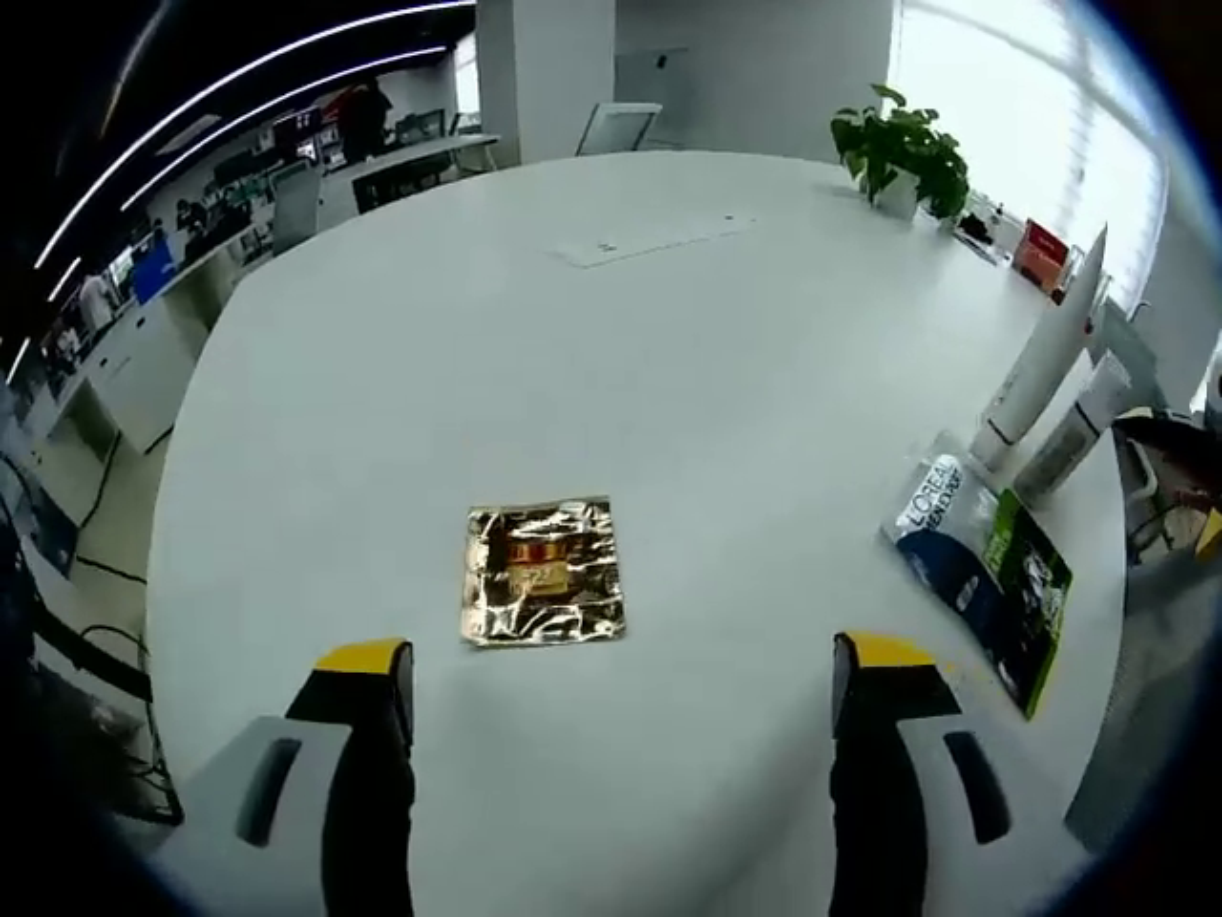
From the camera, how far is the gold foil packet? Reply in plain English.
Along the camera's viewing axis, the gold foil packet is 6.2 in out.
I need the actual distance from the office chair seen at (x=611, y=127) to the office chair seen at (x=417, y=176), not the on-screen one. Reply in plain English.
The distance separating the office chair seen at (x=611, y=127) and the office chair seen at (x=417, y=176) is roughly 98.0 in.
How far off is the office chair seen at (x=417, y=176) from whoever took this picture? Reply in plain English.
The depth of the office chair seen at (x=417, y=176) is 90.2 in.
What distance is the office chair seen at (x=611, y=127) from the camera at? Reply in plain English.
Looking through the camera, the office chair seen at (x=611, y=127) is about 33.0 in away.
